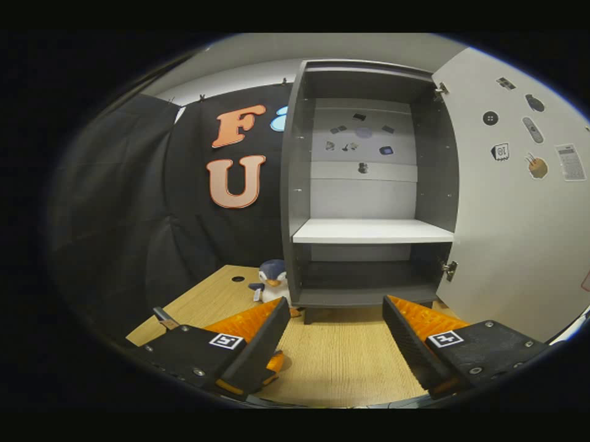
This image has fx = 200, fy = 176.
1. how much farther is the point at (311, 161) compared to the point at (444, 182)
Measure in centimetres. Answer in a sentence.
The depth of the point at (311, 161) exceeds that of the point at (444, 182) by 27.4cm.
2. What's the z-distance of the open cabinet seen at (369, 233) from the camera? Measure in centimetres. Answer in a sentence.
Seen from the camera, the open cabinet seen at (369, 233) lies at a depth of 41.6cm.
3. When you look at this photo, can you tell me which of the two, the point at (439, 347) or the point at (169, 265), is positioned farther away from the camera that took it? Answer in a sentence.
Measured from the camera, the farther of the point at (439, 347) and the point at (169, 265) is the point at (169, 265).
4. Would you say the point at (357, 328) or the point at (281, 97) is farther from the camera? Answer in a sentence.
Of the point at (357, 328) and the point at (281, 97), the one with the larger depth is the point at (281, 97).
